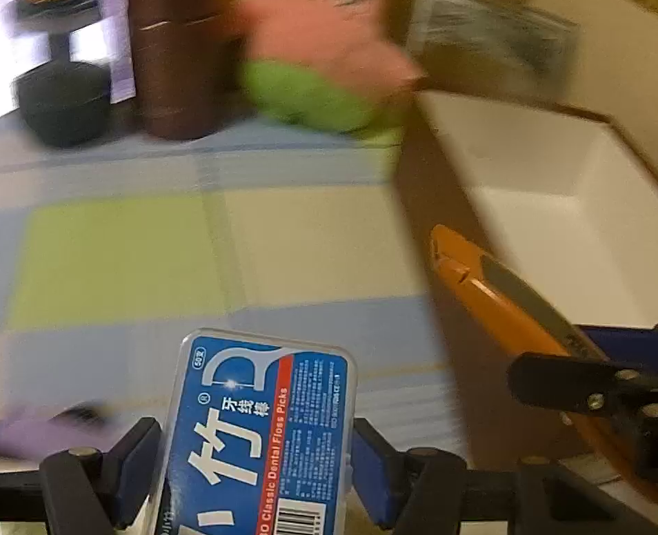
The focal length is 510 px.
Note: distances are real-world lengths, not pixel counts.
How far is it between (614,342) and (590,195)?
419 mm

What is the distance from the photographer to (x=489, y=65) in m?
0.604

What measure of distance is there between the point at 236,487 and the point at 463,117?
1.450 feet

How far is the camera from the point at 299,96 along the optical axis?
20.68 inches

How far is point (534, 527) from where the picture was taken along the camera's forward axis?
0.069m

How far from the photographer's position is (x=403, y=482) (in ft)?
0.348

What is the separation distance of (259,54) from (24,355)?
1.251 ft

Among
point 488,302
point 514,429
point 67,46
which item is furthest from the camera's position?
point 67,46

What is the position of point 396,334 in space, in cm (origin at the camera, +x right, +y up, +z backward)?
(5.3, -5.1, -39.3)

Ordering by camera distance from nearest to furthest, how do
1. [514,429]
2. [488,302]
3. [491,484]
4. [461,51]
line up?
[491,484] → [488,302] → [514,429] → [461,51]

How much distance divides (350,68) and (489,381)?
13.66 inches

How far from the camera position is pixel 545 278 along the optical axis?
0.466 m

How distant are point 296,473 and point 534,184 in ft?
1.683

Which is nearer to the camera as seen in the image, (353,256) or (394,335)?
(394,335)

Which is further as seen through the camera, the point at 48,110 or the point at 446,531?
the point at 48,110

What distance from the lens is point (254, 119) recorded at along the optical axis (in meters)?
0.582

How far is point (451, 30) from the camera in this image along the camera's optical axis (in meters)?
0.592

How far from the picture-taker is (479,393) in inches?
12.51

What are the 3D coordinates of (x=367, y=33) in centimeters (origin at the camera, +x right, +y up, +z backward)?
(4.8, 25.0, -51.2)

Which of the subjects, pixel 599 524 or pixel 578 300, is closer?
pixel 599 524

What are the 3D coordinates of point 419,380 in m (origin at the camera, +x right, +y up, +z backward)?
(0.067, -0.081, -0.367)

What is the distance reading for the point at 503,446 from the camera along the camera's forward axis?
27.8 centimetres

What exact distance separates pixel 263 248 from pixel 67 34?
300 mm
